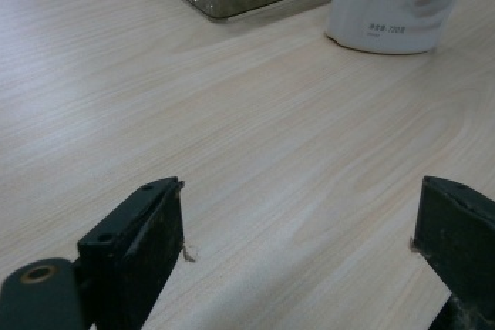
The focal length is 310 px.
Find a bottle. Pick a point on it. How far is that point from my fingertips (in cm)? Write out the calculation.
Where the fingertips would meet: pixel (302, 191), depth: about 11.4 cm
Bottle: pixel (381, 26), depth: about 25.2 cm
Forward = object depth - fingertip depth = 25.2 - 11.4 = 13.8 cm
Right of the fingertips: about 7.7 cm
Down from the fingertips: about -12.6 cm
Straight-line distance = sqrt(forward^2 + right^2 + down^2) = sqrt(13.8^2 + 7.7^2 + (-12.6)^2) = 20.2 cm
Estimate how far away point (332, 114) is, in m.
0.22
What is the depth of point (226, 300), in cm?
13.3
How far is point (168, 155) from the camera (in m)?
0.18
